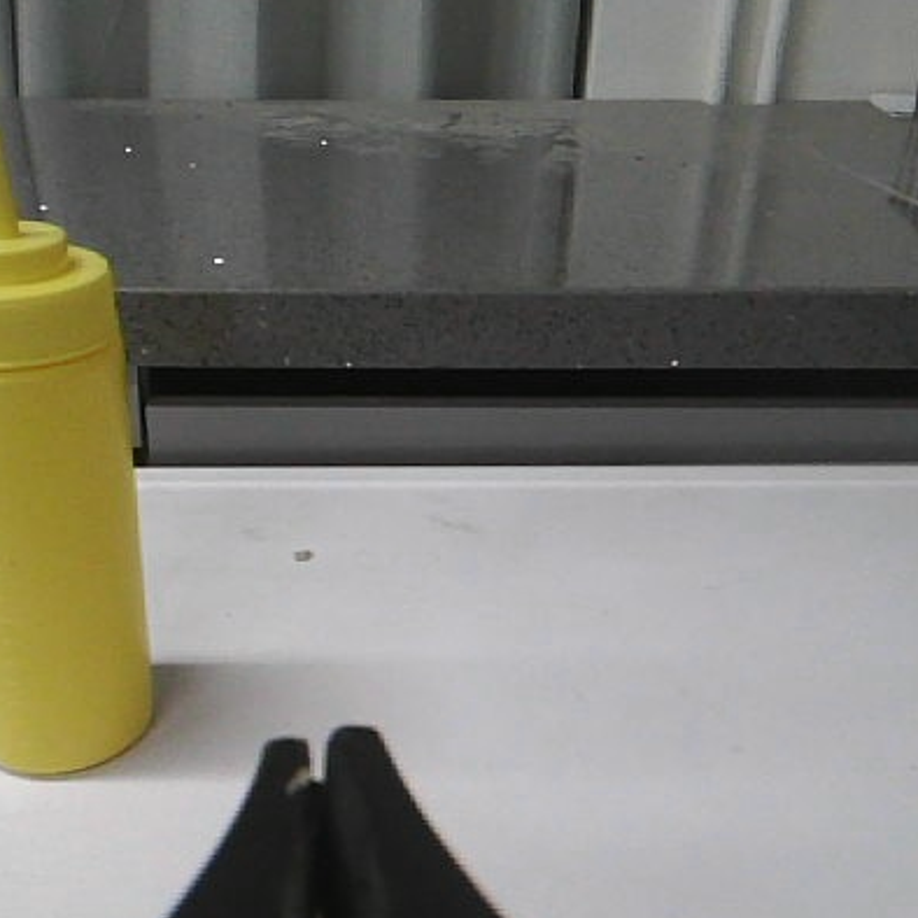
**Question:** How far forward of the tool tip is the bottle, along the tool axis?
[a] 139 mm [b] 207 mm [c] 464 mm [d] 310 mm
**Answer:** [b]

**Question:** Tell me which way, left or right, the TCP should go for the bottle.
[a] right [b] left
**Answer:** [b]

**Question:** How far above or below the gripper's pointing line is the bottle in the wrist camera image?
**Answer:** 6 mm up

